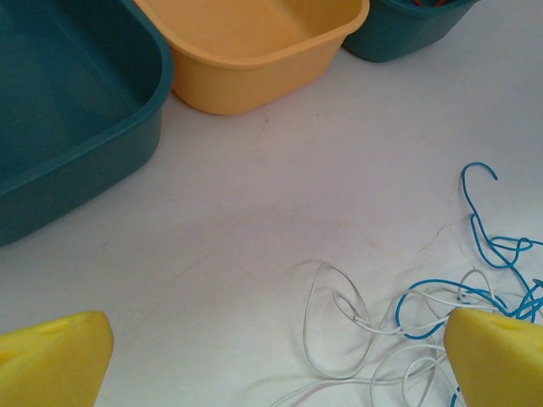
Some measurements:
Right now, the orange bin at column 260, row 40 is 26.0 cm from the gripper tips.
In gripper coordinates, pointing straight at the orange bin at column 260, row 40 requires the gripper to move up.
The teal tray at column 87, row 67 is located 23.4 cm from the end effector's fingertips.
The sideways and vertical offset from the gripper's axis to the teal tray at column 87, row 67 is 13.4 cm left and 5.7 cm up.
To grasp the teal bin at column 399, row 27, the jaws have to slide right.
